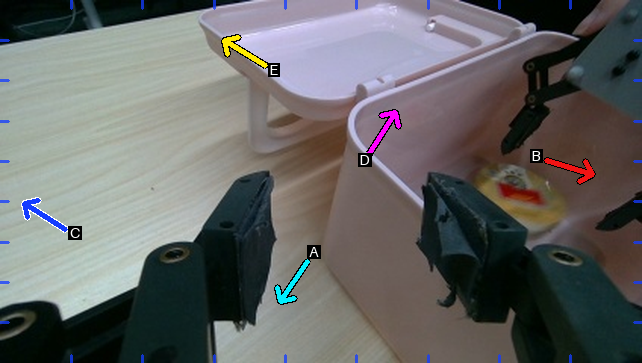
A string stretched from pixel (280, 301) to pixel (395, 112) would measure 5.6 inches.
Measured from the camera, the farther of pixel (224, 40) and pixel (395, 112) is pixel (224, 40).
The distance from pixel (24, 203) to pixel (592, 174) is 17.2 inches.
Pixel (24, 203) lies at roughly 9.4 inches from the camera.
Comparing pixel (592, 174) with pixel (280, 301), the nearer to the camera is pixel (280, 301).
